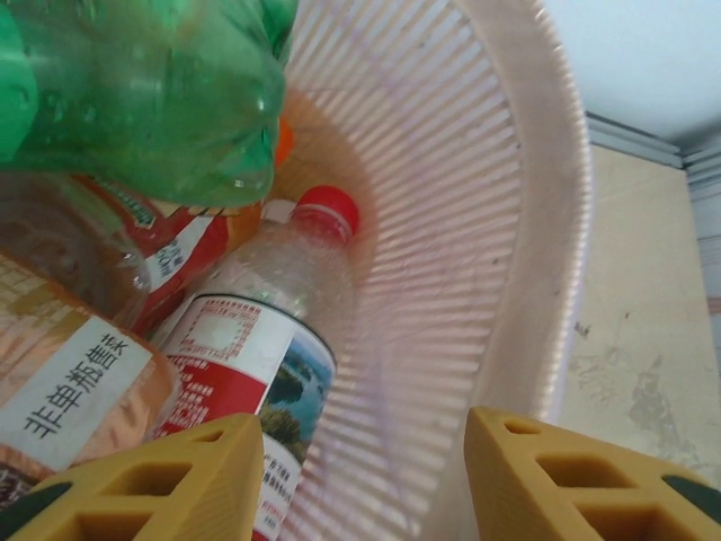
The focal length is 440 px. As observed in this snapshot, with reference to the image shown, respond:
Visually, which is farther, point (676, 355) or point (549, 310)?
point (676, 355)

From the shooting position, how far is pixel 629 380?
587 millimetres

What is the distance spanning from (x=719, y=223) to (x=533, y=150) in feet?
2.775

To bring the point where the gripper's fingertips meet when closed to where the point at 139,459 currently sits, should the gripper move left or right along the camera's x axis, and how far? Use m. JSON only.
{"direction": "left", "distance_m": 0.036}

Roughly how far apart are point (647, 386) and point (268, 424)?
0.645m

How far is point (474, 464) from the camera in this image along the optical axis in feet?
0.285

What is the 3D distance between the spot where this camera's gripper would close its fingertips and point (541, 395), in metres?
0.047

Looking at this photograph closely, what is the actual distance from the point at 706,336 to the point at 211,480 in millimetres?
859

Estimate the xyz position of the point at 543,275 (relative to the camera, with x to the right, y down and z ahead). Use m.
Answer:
(0.054, 0.002, 0.126)

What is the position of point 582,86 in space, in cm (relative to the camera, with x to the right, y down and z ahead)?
(34.2, -27.3, 65.5)

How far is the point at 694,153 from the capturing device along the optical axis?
788mm

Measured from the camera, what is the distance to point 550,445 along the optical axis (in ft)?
0.237

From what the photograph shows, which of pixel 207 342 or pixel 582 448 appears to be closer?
pixel 582 448

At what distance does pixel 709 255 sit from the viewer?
0.769 m

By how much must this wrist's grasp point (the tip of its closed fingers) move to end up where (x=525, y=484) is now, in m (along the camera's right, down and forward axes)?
(0.023, -0.003, -0.032)

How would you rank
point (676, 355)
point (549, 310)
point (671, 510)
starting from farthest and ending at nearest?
1. point (676, 355)
2. point (549, 310)
3. point (671, 510)

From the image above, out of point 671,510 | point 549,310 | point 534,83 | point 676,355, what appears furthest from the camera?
point 676,355

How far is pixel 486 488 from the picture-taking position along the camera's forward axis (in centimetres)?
8.0

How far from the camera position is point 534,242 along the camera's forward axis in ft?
0.448

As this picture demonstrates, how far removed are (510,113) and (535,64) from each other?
1.7 centimetres

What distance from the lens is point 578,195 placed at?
125 millimetres

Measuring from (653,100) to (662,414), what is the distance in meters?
0.484

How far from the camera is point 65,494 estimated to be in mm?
61

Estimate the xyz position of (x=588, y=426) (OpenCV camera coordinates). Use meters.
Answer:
(0.287, 0.196, 0.537)

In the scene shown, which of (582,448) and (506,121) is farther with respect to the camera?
(506,121)

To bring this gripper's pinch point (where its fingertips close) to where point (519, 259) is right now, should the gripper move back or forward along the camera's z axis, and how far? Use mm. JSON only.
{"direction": "forward", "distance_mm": 47}

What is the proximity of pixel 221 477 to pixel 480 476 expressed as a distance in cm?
4.7
